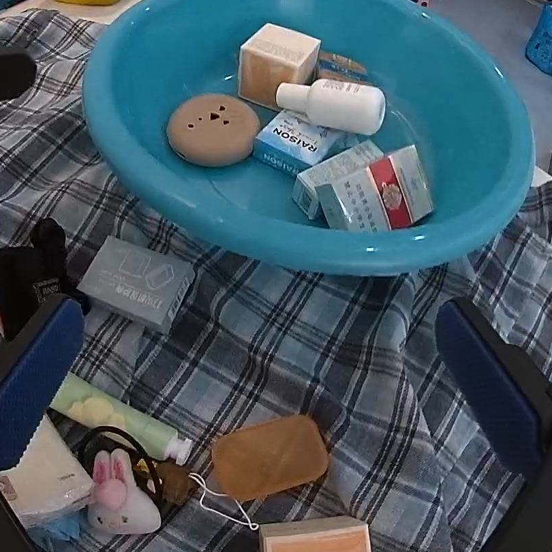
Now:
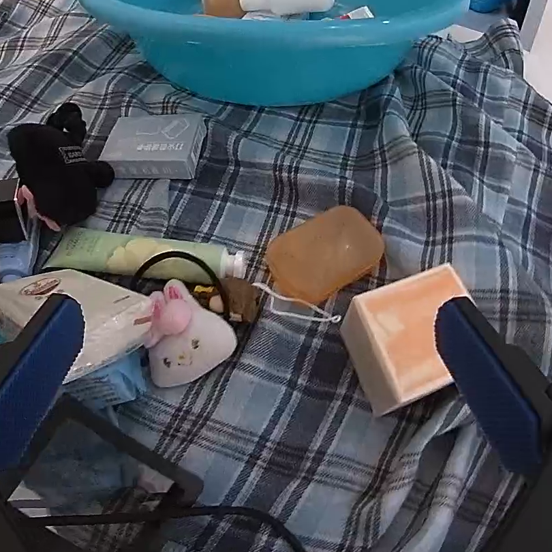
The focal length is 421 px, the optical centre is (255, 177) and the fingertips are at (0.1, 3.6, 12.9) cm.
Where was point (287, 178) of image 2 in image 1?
[260, 362]
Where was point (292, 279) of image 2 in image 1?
[228, 475]
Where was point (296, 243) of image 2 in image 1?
[243, 444]
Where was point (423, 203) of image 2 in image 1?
[384, 430]
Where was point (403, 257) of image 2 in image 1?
[341, 483]
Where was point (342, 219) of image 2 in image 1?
[295, 430]
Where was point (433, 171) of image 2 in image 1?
[407, 404]
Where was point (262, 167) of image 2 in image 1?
[239, 341]
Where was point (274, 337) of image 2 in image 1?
[200, 516]
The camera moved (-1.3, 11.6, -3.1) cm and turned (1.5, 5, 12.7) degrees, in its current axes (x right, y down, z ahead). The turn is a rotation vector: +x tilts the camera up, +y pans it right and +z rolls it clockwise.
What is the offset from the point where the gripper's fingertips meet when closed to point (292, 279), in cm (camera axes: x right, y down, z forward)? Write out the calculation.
Match in image 1: (228, 475)
Lens distortion: too large to triangulate
Estimated depth ≈ 20.8 cm
Right of the camera ≈ 1.8 cm
Down from the camera ≈ 5.2 cm
From the fingertips = (right, down, depth) - fingertips = (1.8, 5.2, 20.8) - (0.1, 3.6, 12.9) = (1.7, 1.6, 7.9) cm
Between the fingers? no
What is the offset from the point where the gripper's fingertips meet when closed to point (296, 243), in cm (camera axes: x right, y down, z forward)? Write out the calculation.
Match in image 1: (243, 444)
Lens distortion: too large to triangulate
Estimated depth ≈ 22.2 cm
Right of the camera = (x - centre x) * depth / focal length = (296 - 255) * 22.2 / 421 = 2.2 cm
Down from the camera = (y - centre y) * depth / focal length = (243 - 177) * 22.2 / 421 = 3.5 cm
From the fingertips = (right, down, depth) - fingertips = (2.2, 3.5, 22.2) - (0.1, 3.6, 12.9) = (2.1, -0.1, 9.3) cm
Between the fingers? no
